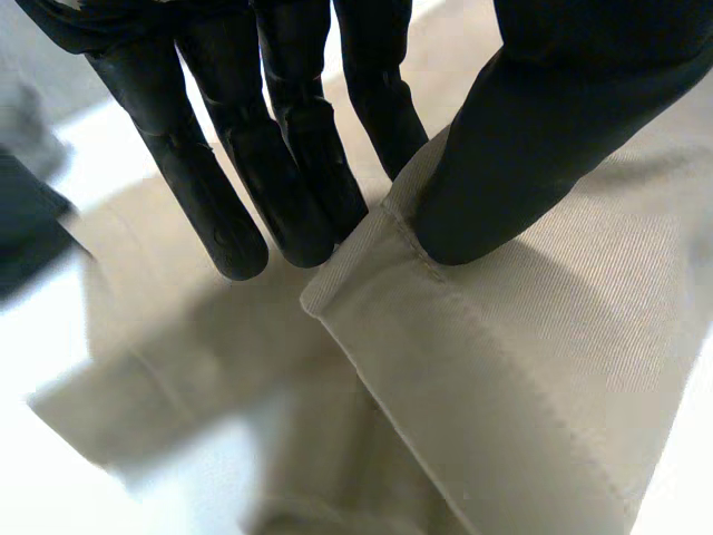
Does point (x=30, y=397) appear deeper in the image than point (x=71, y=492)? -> yes
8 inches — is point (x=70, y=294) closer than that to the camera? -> no
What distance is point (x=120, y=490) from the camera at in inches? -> 7.5
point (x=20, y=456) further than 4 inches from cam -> yes
